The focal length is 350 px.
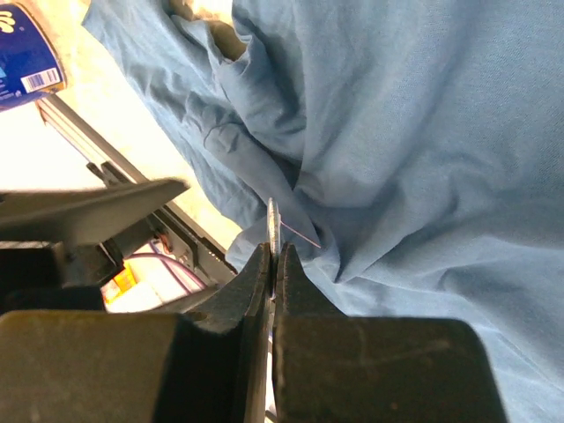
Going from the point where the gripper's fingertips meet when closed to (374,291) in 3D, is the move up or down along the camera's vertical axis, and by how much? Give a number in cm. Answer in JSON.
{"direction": "down", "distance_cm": 3.4}

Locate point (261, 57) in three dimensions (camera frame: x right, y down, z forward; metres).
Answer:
(-0.014, -0.077, 0.176)

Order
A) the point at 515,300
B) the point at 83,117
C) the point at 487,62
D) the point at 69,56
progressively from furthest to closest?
the point at 83,117 → the point at 69,56 → the point at 515,300 → the point at 487,62

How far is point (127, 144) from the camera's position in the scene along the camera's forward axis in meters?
0.418

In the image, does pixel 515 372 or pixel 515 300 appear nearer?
pixel 515 300

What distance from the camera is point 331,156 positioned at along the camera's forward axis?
6.90 inches

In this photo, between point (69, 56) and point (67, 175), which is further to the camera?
point (67, 175)

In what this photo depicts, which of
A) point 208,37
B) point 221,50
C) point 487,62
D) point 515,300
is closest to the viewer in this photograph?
point 487,62

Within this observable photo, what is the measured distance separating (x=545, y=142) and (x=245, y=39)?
5.49 inches

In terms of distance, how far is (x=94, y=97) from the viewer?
0.407 metres

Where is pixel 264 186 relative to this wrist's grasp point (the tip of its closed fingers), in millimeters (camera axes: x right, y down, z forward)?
(-8, -32, 44)

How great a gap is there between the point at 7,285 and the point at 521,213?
23.6cm

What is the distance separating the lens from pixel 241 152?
0.203 meters

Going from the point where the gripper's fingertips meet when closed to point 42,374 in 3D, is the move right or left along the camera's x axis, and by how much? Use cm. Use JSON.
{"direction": "left", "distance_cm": 1.7}

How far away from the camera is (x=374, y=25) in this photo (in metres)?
0.133

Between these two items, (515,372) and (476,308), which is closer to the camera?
(476,308)

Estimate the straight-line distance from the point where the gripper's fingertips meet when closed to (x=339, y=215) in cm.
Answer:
5.4

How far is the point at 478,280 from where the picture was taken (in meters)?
0.171

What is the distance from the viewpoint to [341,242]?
0.619ft

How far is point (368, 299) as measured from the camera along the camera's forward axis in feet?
0.757

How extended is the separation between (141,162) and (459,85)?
14.96 inches

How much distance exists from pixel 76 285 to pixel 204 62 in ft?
0.486

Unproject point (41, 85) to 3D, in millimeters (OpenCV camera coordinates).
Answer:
(-299, -150, 414)

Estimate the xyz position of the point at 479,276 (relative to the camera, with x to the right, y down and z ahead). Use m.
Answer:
(0.095, 0.033, 0.171)

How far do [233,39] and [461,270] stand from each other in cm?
17.9

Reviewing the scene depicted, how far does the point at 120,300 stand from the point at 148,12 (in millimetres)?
692

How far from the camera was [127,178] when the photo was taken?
46.7 cm
